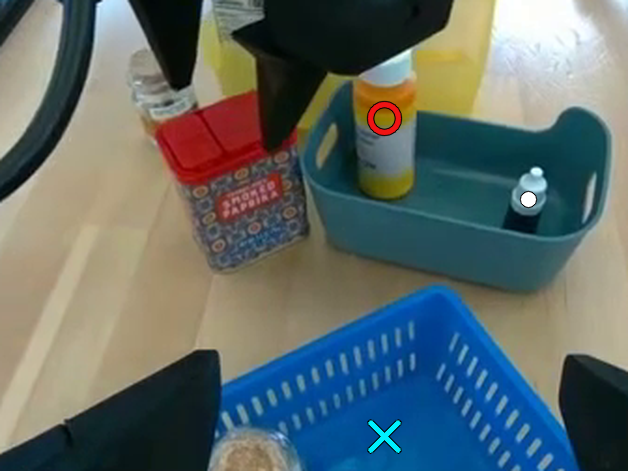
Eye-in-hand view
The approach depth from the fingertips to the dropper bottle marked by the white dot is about 222 millimeters.
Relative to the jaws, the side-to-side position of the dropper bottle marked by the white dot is 94 millimeters to the right.
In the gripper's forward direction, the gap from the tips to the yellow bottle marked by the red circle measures 239 millimeters.
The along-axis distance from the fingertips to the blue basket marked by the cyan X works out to 146 millimeters.
